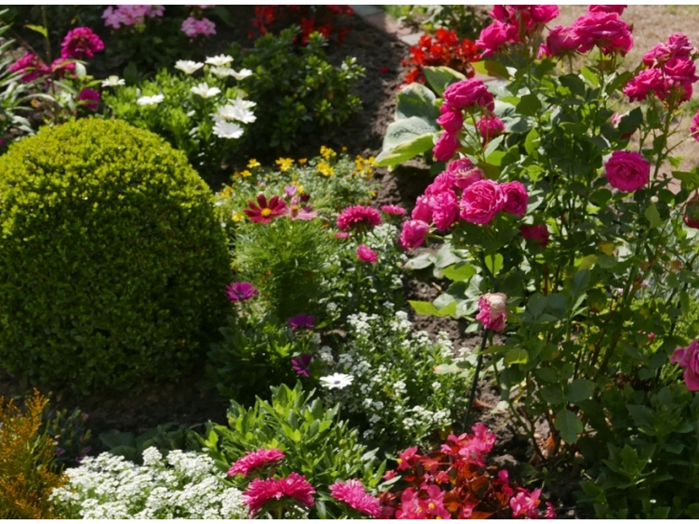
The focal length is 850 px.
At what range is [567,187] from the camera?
2531mm

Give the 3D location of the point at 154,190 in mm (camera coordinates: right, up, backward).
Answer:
(-736, 269, -3218)

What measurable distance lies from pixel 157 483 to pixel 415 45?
403 centimetres

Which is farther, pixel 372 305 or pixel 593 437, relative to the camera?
pixel 372 305

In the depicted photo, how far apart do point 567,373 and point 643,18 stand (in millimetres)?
4851

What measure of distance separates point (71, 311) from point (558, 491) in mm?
1872

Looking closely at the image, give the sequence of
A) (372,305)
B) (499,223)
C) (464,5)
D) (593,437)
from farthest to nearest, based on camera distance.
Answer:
1. (464,5)
2. (372,305)
3. (593,437)
4. (499,223)

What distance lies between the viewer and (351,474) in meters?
2.72

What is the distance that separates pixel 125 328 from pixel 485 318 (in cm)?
150

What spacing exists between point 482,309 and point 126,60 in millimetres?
3963

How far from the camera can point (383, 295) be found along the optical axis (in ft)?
12.2

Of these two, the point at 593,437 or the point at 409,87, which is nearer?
the point at 593,437

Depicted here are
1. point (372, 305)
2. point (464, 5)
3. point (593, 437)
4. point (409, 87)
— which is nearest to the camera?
point (593, 437)

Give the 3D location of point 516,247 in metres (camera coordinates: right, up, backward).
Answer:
(0.51, 0.04, -2.62)

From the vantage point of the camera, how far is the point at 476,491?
2671 mm

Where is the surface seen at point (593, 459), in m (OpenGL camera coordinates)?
(0.81, -0.66, -2.83)

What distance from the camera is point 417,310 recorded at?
9.38 ft

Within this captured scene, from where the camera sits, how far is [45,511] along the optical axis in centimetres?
266

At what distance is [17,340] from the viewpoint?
3.26 m

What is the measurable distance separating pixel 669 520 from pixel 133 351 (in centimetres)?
204

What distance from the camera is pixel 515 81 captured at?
2.54 m

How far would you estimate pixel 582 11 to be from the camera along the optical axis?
652cm
